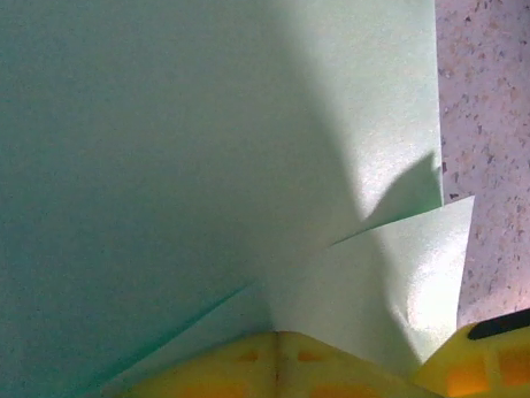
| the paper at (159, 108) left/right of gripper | left |
